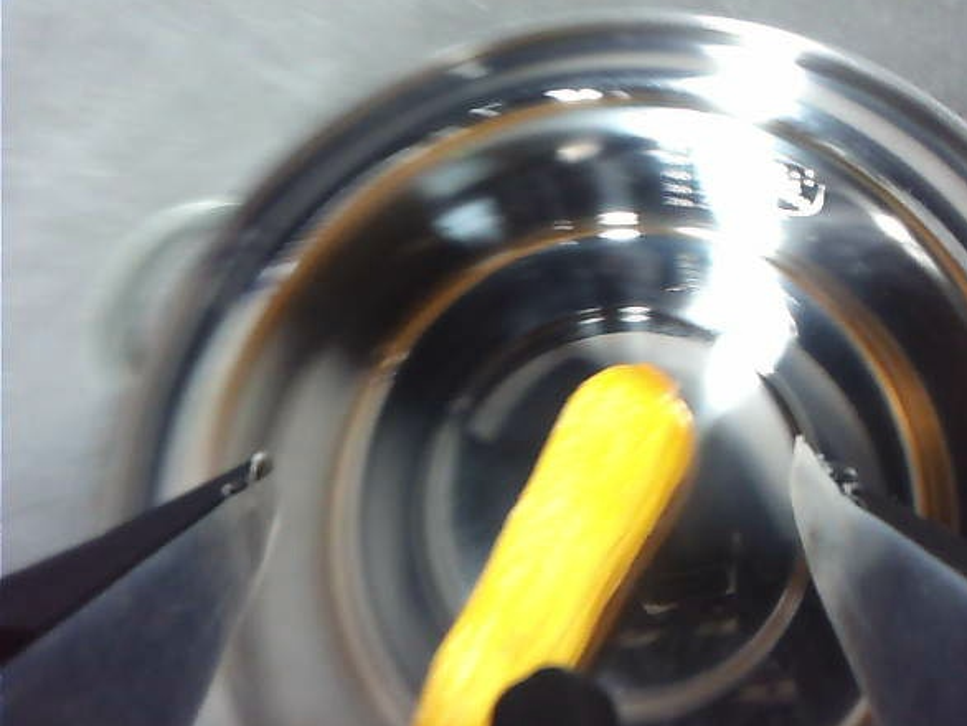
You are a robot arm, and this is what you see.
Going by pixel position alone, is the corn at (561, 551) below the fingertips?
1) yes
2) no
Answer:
1
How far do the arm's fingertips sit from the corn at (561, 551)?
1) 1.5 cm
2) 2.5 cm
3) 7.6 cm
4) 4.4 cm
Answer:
3
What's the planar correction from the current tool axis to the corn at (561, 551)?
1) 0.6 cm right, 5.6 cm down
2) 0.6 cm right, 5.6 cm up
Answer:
1
